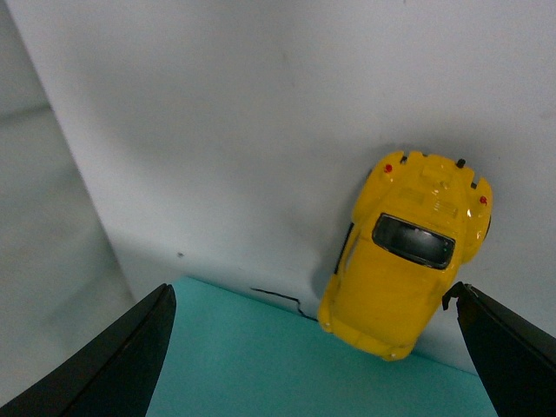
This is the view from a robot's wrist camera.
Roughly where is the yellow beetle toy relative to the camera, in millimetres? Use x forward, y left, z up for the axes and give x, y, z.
(111, -42, -14)
